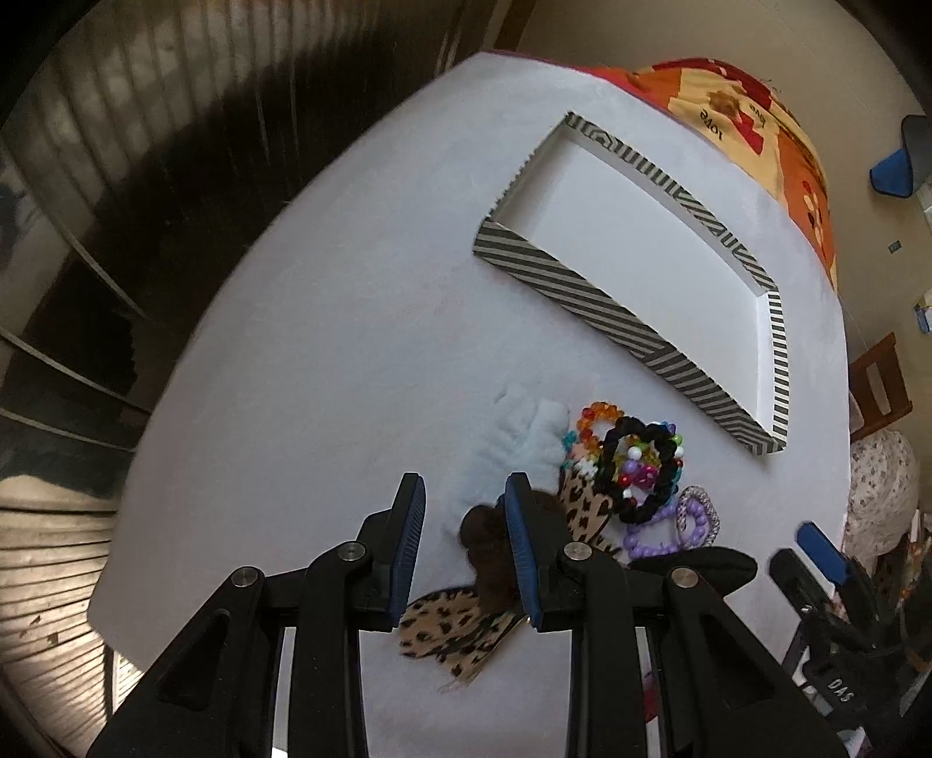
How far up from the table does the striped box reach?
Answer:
3.1 cm
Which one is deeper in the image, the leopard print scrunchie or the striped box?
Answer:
the striped box
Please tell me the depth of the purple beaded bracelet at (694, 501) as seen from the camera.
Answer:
22.4 cm
